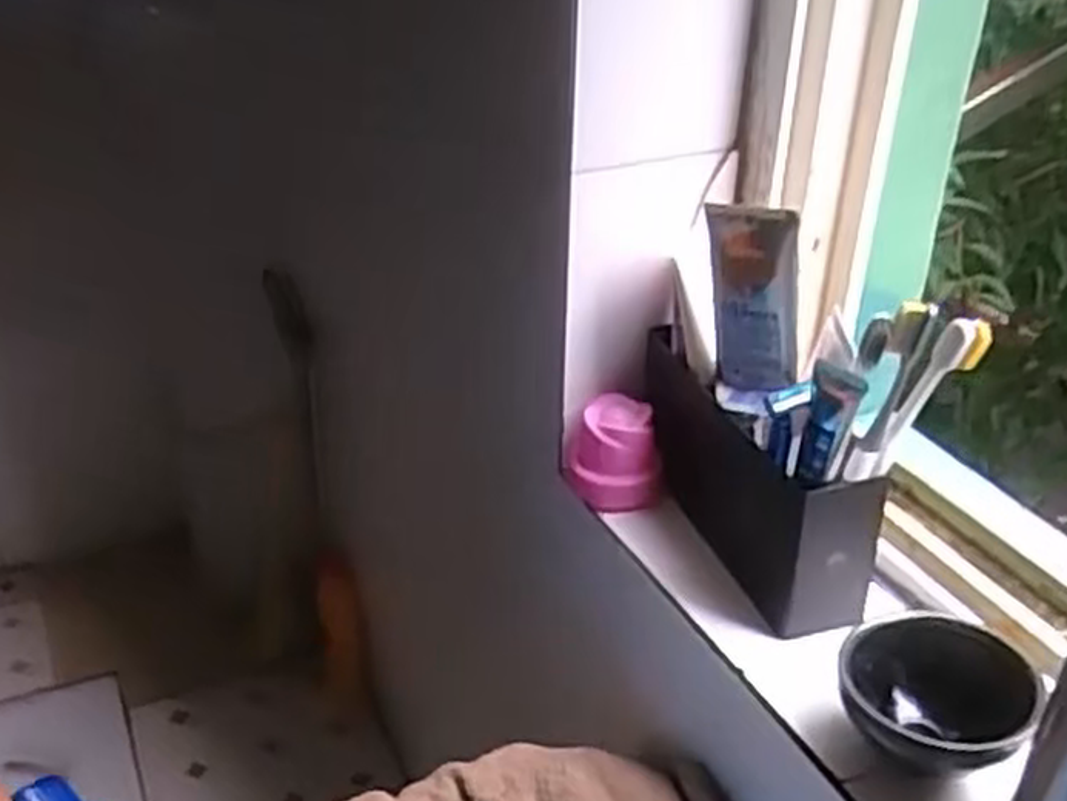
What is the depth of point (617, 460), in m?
0.68
